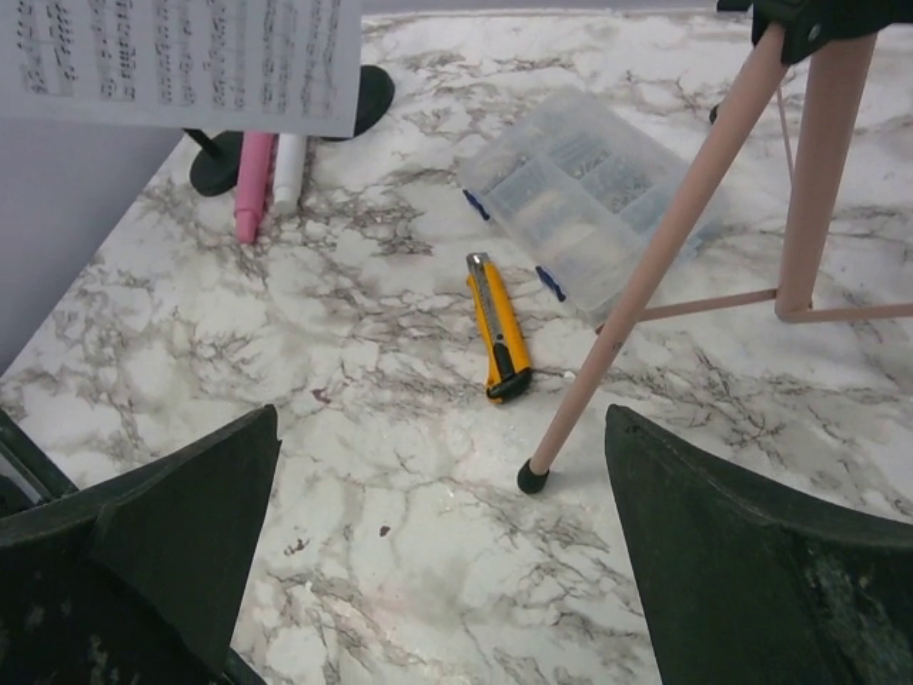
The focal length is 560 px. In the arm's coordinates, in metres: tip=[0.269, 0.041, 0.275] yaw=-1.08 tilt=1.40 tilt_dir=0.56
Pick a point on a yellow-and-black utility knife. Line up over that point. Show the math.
Yellow-and-black utility knife: pixel (498, 328)
Going straight down, the gripper lands at: (606, 561)
Gap right in the picture ≈ -0.061 m
Gap up in the picture ≈ 0.181 m
Picture right, in the arm's axes = (cos(yaw), sin(yaw)) = (cos(-1.08), sin(-1.08)) = (0.471, -0.882)
Picture up, in the arm's axes = (-sin(yaw), cos(yaw)) = (0.882, 0.471)
Move = gap right × picture right + gap up × picture up = -0.061 × (0.471, -0.882) + 0.181 × (0.882, 0.471) = (0.131, 0.139) m
New position = tip + move = (0.269, 0.041) + (0.131, 0.139) = (0.400, 0.180) m
Distance to move = √(0.131² + 0.139²) = 0.191 m
Lined up before moving (within 0.02 m)? 0.191 ≥ 0.02, so no
